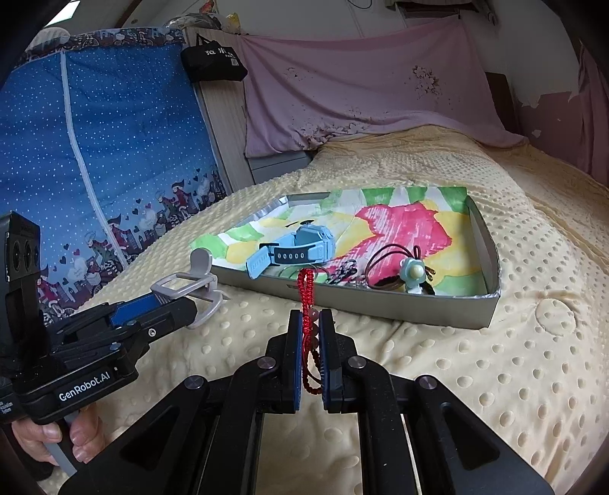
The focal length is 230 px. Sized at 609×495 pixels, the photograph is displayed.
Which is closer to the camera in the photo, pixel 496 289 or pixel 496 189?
pixel 496 289

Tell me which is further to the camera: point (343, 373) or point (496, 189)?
point (496, 189)

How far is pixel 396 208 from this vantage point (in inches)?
13.55

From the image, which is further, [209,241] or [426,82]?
[426,82]

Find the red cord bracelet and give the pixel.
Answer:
[306, 289]

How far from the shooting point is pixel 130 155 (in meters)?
0.710

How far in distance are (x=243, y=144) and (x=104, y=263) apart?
1160mm

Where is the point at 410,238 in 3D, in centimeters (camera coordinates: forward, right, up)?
(28.1, 13.5, 2.4)

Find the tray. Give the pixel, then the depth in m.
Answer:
(381, 301), 0.165 m

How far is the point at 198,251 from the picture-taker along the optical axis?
170mm

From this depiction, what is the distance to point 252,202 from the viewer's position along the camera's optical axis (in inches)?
21.47

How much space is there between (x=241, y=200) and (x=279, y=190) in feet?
0.347

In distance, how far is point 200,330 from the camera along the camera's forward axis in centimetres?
20.4

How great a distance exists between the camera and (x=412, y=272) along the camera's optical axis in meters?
0.175

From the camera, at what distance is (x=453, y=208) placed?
29.7 centimetres

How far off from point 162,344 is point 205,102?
144.2cm

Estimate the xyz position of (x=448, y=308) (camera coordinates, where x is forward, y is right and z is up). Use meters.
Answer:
(0.140, 0.100, -0.036)

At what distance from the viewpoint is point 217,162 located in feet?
4.125

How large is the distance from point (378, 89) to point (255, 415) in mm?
1684
